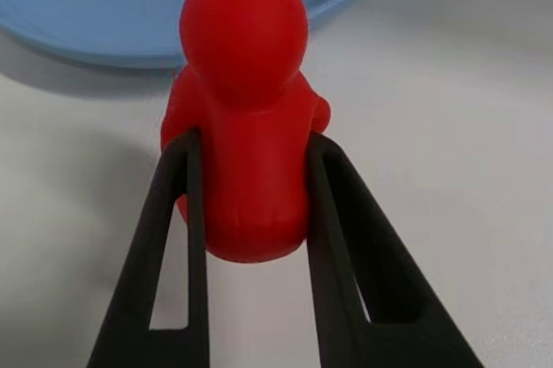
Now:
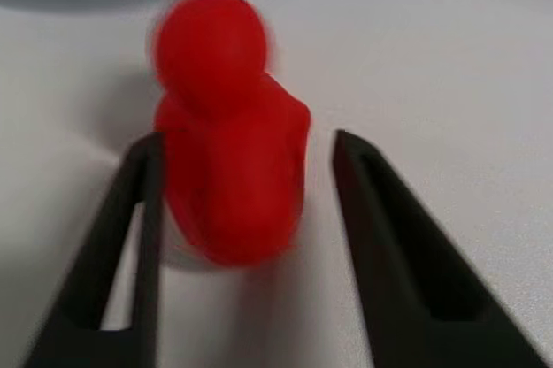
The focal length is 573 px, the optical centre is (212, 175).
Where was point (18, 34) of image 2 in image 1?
[71, 116]
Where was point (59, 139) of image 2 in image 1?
[103, 201]
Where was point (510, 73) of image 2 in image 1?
[473, 145]
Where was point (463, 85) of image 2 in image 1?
[432, 155]
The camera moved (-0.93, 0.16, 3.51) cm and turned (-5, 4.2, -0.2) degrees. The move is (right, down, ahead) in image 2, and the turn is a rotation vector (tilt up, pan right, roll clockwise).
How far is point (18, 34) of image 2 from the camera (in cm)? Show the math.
Match in image 1: (71, 116)
Lens distortion: small
Without the rotation = (71, 116) rotated by (5, -4.2, 0.2) degrees = (24, 62)
Shift in y = 62 - 34 = 28 px
Pixels from centre = 62 - 175 = -113 px
Depth = (focal length * move down - pixels from centre * move ahead) / shift = (573 * 0.16 - (-113) * 3.51) / 28 = (91.68 - (-396.63)) / 28 = 488.31 / 28 = 17.4 cm
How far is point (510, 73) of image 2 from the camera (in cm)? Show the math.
Match in image 1: (473, 145)
Lens distortion: small
Without the rotation = (473, 145) rotated by (5, -4.2, 0.2) degrees = (426, 97)
Shift in x = 426 - 510 = -84 px
Pixels from centre = 426 - 212 = 214 px
Depth = (focal length * move right - pixels from centre * move ahead) / shift = (573 * (-0.93) - 214 * 3.51) / (-84) = (-532.89 - 751.14) / (-84) = -1284.03 / (-84) = 15.3 cm
